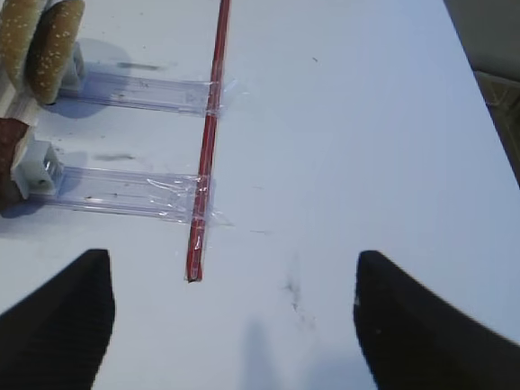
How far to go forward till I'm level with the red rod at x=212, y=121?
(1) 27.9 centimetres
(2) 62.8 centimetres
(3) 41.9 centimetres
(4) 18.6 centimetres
(1)
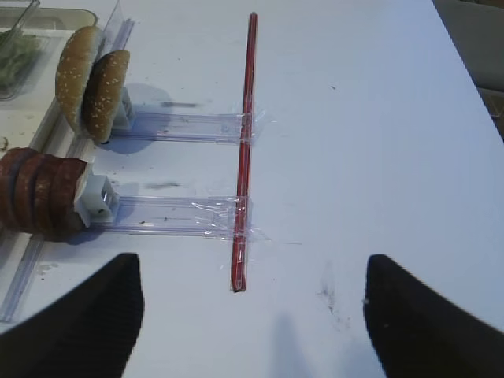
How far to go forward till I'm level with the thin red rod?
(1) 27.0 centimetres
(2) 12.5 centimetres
(1)
